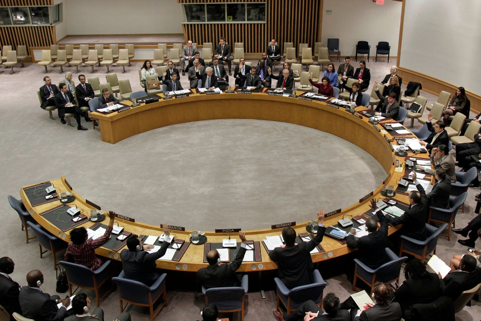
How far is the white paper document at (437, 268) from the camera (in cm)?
521.1
